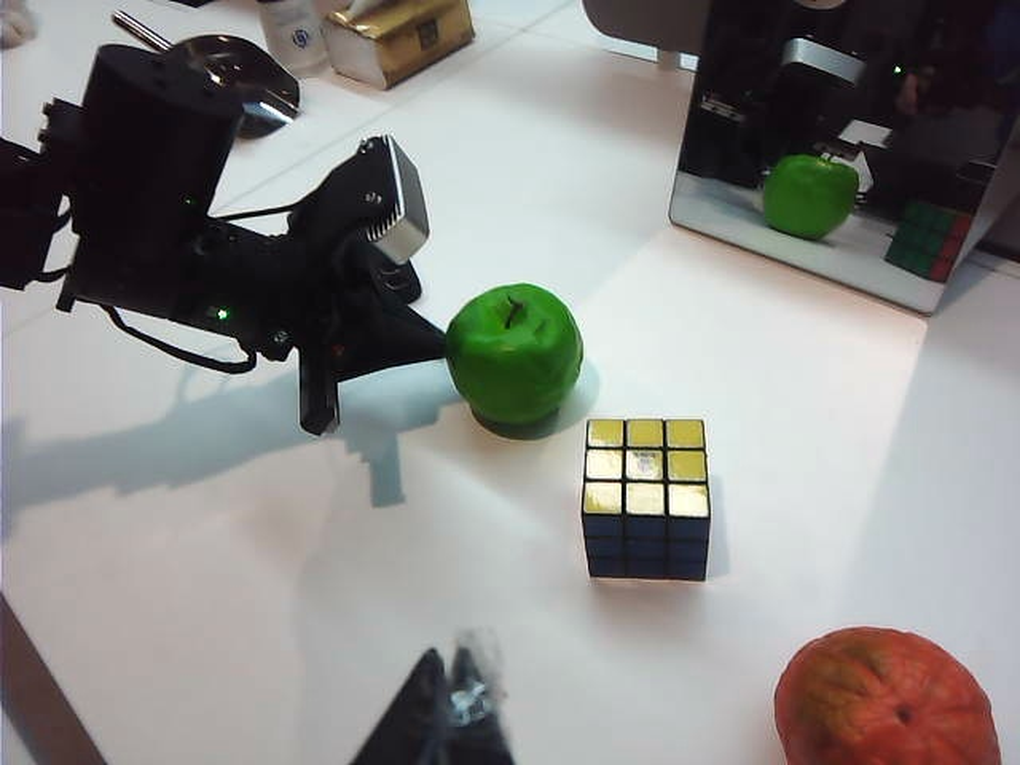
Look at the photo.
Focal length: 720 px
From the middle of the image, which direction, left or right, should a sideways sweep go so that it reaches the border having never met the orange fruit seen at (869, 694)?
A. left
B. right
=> A.
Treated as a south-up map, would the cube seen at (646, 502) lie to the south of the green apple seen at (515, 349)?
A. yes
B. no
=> B.
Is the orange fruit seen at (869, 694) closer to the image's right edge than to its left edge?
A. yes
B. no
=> A.
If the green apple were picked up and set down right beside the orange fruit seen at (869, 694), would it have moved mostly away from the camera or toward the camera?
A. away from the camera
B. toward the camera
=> B.
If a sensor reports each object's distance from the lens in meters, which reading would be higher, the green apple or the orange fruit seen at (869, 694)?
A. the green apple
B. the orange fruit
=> A.
